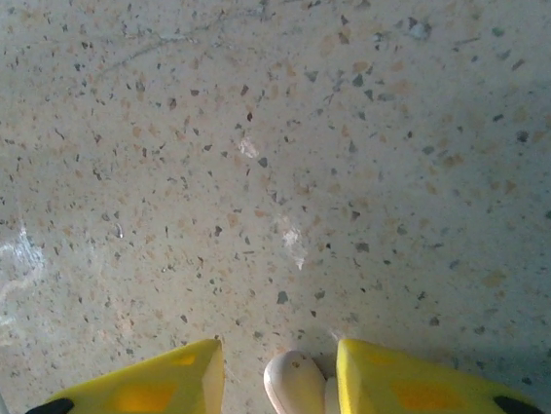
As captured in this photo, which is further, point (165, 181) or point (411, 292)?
point (165, 181)

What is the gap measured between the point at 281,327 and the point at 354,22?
0.083 metres

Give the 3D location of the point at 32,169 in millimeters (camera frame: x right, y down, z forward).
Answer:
(-100, -16, 156)

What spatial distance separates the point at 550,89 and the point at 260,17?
2.68 inches

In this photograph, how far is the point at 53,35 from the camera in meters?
0.138

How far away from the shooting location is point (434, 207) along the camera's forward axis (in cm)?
8.7

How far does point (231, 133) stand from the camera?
10.9cm

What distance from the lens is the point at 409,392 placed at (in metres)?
0.069

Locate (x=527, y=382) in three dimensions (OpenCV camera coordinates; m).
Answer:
(0.056, 0.039, 0.083)

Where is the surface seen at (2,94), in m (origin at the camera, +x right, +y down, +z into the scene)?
(-0.114, -0.047, 0.158)

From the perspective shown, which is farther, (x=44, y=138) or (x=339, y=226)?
(x=44, y=138)

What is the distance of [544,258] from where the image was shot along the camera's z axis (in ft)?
0.256

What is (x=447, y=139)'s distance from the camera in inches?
3.28

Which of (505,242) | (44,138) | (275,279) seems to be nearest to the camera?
(505,242)

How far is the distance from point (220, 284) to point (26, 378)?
141 mm

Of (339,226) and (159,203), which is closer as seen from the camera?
(339,226)

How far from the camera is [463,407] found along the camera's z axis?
59 millimetres

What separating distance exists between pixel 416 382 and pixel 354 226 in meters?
0.039

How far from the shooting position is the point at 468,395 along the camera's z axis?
0.062 metres

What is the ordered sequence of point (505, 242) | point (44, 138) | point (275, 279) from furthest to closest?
point (44, 138), point (275, 279), point (505, 242)

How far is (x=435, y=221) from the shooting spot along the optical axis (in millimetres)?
87

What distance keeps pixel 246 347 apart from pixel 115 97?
0.093m

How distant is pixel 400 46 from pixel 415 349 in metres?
0.072
